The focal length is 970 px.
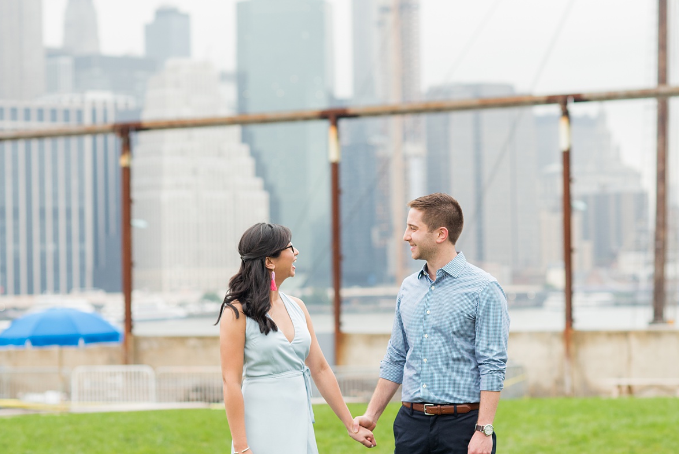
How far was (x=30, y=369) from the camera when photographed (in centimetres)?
1753

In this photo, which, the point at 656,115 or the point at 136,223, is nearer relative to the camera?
the point at 136,223

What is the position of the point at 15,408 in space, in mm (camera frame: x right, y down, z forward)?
(-5518, 3087, 16589)

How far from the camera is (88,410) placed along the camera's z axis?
1578cm

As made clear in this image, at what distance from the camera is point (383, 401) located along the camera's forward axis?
4.83 m

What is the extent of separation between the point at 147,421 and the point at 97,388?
16.8 feet

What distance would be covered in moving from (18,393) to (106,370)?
6.36 ft

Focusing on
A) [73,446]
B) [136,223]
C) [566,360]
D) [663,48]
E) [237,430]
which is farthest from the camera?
[663,48]

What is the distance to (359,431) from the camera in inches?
190

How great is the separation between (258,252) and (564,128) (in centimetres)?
1211

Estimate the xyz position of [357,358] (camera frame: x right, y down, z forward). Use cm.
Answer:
(31, 225, 1654)

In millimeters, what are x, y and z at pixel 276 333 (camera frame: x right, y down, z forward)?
(-300, 507, 4608)

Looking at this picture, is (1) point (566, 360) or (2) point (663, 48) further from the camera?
(2) point (663, 48)

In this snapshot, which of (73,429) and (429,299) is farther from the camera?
(73,429)

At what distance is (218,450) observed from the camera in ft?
36.5

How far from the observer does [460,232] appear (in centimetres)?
476

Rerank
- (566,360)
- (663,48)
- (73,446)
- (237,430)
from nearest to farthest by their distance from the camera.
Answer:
(237,430)
(73,446)
(566,360)
(663,48)

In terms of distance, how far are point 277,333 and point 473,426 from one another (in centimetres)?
103

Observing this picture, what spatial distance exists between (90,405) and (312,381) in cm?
1156

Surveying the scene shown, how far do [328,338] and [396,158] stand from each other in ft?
59.7

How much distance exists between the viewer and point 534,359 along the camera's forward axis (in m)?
15.9

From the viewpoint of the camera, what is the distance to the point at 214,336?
1673 cm

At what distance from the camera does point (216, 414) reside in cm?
1314
